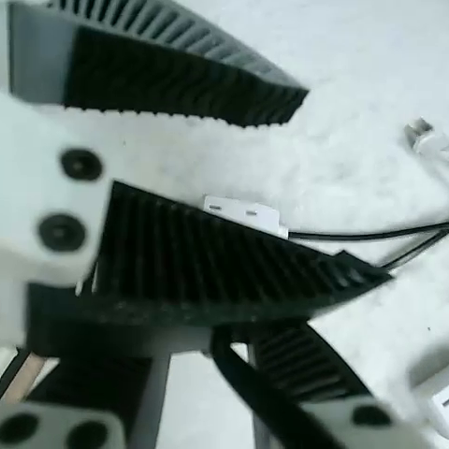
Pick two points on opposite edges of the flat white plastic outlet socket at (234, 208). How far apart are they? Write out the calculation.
Real size ≈ 4.9 cm
Endpoints: (204, 200), (278, 222)
Size in the image = √((278 - 204)² + (222 - 200)²) = 77 px
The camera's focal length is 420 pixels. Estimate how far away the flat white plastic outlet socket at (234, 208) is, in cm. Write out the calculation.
Depth = focal length · real size / size in the image = 420 · 4.9 / 77 = 26.7 cm
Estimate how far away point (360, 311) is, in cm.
25.6
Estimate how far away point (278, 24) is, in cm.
32.4
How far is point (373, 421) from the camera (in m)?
0.07
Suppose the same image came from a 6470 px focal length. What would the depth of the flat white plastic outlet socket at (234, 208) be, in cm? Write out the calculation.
Depth = focal length · real size / size in the image = 6470 · 4.9 / 77 = 411.7 cm
